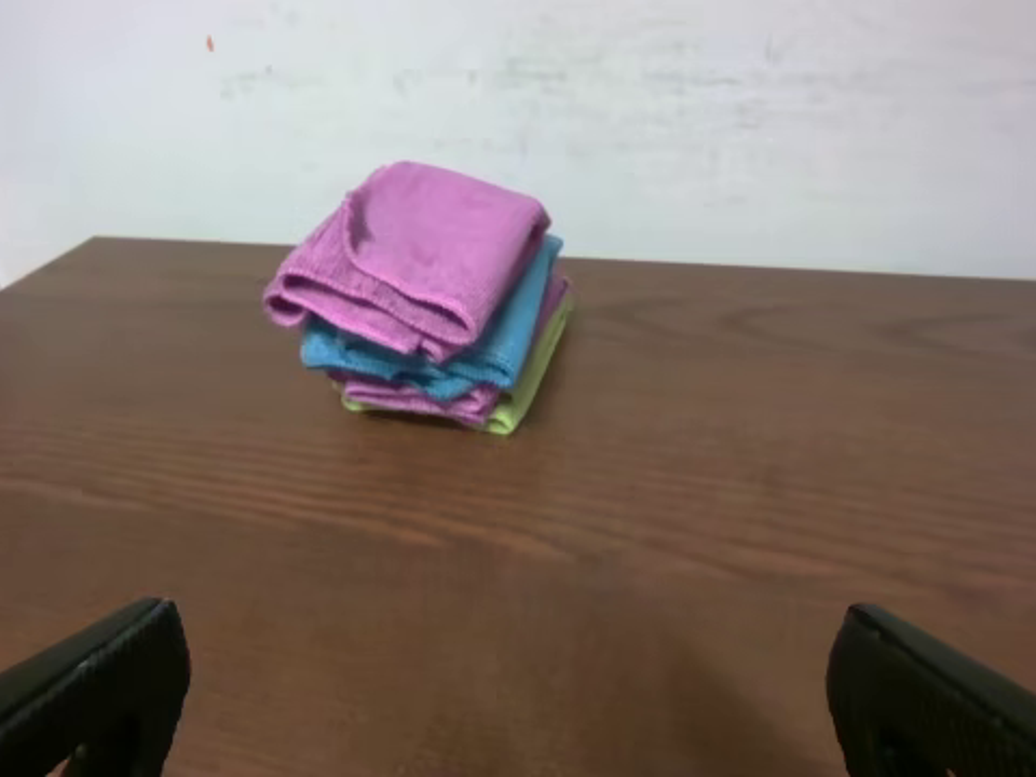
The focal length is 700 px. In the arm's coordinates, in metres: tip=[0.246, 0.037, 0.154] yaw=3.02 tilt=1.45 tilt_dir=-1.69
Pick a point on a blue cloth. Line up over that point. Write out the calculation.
Blue cloth: at (372, 359)
Going straight down, the gripper lands: below the picture
Error right in the picture ≈ -0.074 m
Error up in the picture ≈ 0.264 m
Picture right, in the arm's axes = (cos(yaw), sin(yaw)) = (cos(3.02), sin(3.02)) = (-0.993, 0.121)
Picture up, in the arm's axes = (-sin(yaw), cos(yaw)) = (-0.121, -0.993)
Move = error right * picture right + error up * picture up = -0.074 * (-0.993, 0.121) + 0.264 * (-0.121, -0.993) = (0.042, -0.271) m
Goal = tip + move = (0.246, 0.037) + (0.042, -0.271) = (0.288, -0.234) m
Length of the move = sqrt(0.042^2 + (-0.271)^2) = 0.274 m
Lined up already (within 0.02 m)? 0.274 >= 0.02, so no
